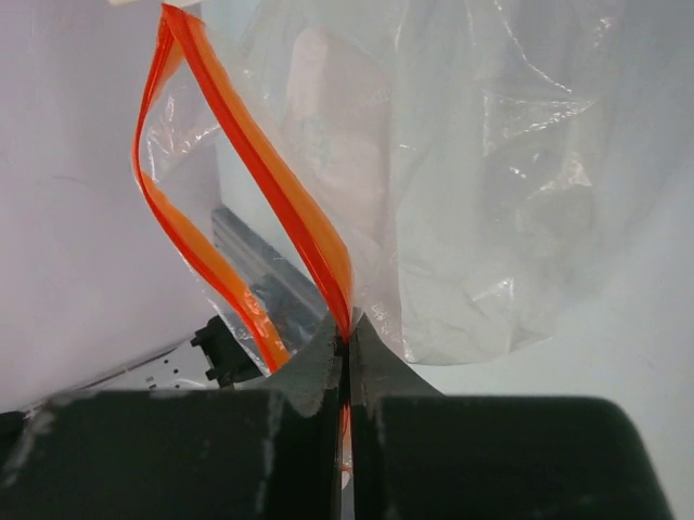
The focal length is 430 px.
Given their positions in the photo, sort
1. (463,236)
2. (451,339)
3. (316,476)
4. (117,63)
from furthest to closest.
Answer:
1. (117,63)
2. (451,339)
3. (463,236)
4. (316,476)

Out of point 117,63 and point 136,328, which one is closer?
point 117,63

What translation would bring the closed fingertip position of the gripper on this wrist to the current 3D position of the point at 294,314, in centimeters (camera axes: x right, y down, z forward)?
(-8.6, 6.1, 49.2)

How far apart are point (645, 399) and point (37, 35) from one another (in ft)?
2.384

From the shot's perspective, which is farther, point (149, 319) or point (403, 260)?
point (149, 319)

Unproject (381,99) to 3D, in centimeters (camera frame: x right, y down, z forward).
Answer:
(2.5, -14.0, 36.1)

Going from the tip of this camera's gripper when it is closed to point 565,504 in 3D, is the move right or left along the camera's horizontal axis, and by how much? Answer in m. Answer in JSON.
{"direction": "right", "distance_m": 0.016}

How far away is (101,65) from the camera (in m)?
0.574

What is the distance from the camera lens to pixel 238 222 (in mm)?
721

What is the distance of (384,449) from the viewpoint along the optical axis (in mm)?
32

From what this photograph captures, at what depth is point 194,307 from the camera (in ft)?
2.893

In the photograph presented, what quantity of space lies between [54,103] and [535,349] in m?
0.653

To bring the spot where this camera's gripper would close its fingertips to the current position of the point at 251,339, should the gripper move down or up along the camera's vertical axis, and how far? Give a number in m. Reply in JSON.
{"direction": "down", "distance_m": 0.084}

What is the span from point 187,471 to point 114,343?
90.1 centimetres

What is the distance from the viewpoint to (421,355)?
40.5 centimetres

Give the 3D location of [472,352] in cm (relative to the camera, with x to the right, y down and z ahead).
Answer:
(10.4, 7.8, 36.7)

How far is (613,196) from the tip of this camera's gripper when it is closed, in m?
0.185

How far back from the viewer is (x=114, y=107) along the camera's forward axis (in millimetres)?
608

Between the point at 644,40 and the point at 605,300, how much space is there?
0.477ft

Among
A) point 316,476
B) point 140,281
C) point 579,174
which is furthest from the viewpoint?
point 140,281

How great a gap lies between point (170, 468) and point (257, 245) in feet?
2.188

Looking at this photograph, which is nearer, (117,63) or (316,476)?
(316,476)

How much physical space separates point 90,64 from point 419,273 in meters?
0.531

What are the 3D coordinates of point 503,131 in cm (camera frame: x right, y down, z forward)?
(9.9, -8.6, 27.7)

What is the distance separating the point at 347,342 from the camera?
0.107 meters

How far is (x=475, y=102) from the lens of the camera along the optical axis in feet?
0.947

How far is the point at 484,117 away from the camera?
28.6 cm
